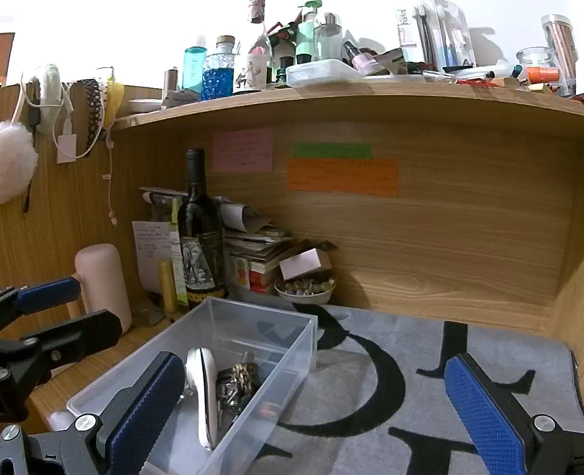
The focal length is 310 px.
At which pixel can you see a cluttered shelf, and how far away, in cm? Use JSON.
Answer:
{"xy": [372, 95], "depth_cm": 29.3}

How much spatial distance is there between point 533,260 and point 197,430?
56.7 centimetres

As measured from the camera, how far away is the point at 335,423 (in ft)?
0.951

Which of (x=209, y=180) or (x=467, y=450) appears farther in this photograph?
(x=209, y=180)

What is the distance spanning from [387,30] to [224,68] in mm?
287

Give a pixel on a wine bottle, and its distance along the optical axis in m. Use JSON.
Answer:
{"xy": [200, 232], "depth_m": 0.473}

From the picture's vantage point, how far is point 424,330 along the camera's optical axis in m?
0.450

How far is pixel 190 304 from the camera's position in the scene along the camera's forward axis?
50.8 cm

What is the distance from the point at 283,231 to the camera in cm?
59.6

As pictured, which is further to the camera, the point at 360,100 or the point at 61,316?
the point at 61,316

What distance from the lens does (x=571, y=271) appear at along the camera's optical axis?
351 millimetres

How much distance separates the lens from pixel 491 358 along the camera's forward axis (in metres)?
0.358

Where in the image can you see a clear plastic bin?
(281, 340)

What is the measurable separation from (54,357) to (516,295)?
611mm

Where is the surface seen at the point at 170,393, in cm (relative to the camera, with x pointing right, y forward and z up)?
(-4.3, 9.2, -5.2)

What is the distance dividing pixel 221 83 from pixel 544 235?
564 mm

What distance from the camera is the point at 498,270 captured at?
45.4 centimetres

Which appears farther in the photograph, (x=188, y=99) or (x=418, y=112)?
(x=188, y=99)

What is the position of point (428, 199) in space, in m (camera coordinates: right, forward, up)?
(0.229, 0.490, 0.068)

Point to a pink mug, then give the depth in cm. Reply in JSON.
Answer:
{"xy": [104, 283], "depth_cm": 43.7}

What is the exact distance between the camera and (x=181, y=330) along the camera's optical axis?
367 mm
